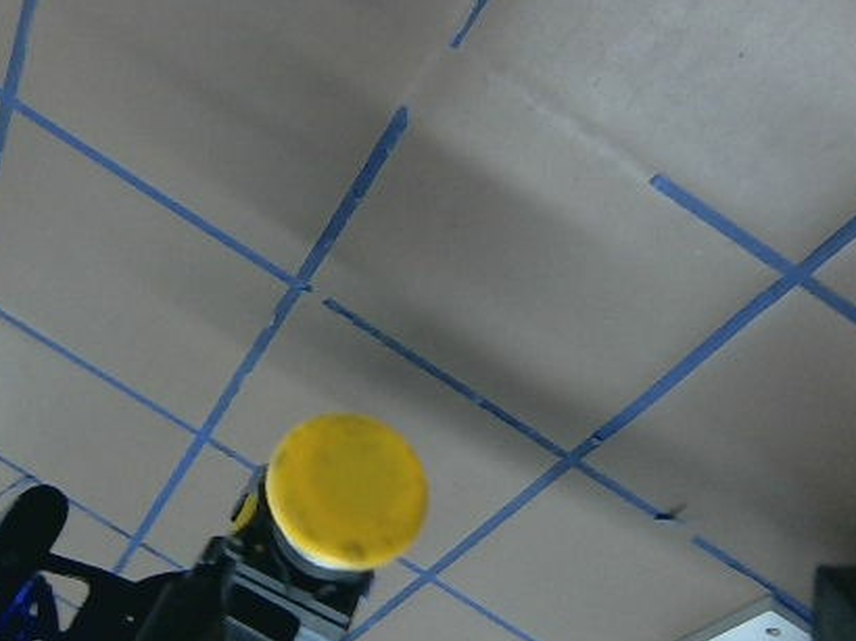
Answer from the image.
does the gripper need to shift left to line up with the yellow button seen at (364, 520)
yes
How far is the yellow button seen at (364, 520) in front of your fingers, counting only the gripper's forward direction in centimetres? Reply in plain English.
Approximately 25.9 centimeters.
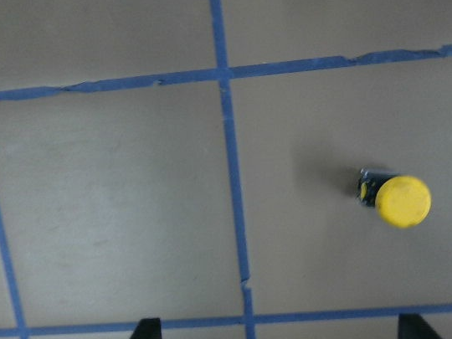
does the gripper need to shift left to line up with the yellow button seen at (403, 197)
no
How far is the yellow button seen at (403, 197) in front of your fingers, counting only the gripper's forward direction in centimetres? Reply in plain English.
Approximately 12.4 centimeters.
